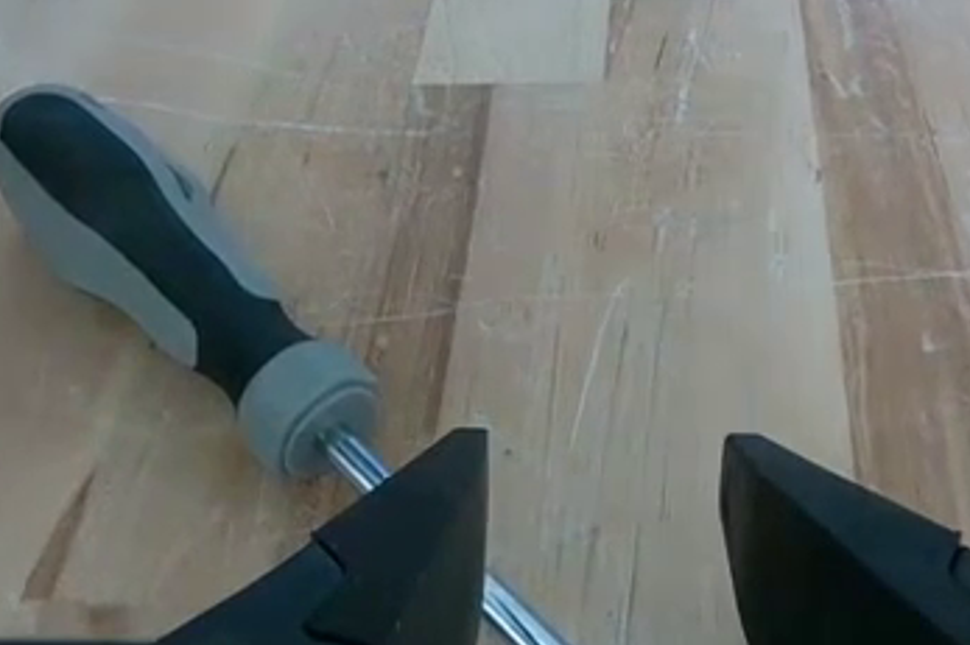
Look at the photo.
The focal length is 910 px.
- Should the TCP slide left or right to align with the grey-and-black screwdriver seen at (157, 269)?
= left
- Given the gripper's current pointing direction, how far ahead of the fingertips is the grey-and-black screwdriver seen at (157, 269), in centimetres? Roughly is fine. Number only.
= 5
